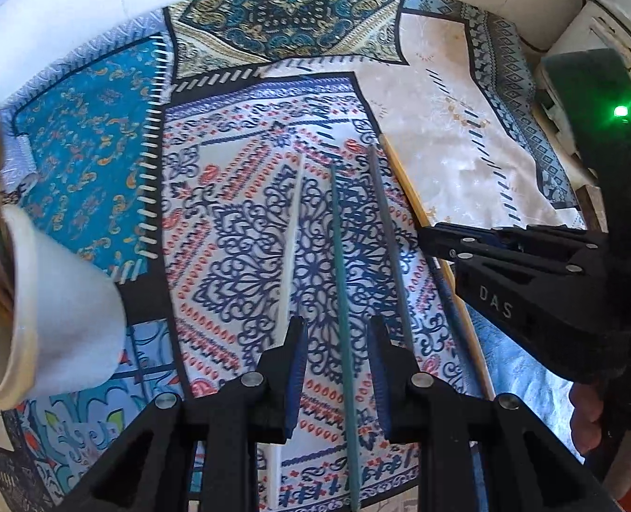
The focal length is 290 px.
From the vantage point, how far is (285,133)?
7.74 inches

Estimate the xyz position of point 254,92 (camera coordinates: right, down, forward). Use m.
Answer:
(-0.052, -0.132, 0.206)

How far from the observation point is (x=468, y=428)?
0.189ft

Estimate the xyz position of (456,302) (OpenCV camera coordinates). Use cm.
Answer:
(9.4, 3.2, 17.7)

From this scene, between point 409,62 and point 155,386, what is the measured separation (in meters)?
0.364

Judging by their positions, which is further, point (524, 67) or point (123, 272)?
point (524, 67)

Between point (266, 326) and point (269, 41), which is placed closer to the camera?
point (266, 326)

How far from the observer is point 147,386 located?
140 mm

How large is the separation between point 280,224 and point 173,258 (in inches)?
2.82

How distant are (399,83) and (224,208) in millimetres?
197

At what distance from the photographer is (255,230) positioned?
0.579 ft

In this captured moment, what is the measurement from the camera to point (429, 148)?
0.690 feet

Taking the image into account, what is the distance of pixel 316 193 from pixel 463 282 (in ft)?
0.371

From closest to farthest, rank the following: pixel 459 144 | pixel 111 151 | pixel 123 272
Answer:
pixel 123 272 → pixel 111 151 → pixel 459 144

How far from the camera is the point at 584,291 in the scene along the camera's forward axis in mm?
70

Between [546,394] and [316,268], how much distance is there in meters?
0.218

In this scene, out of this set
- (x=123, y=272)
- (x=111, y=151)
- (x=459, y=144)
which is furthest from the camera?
(x=459, y=144)

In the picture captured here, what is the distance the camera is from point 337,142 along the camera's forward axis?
0.670 ft

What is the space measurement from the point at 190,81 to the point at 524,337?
0.295m

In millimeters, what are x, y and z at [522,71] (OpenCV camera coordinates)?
(244, -225, 228)

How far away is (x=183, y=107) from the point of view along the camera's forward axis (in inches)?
7.88

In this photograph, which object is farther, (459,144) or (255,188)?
(459,144)

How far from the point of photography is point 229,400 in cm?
7.2
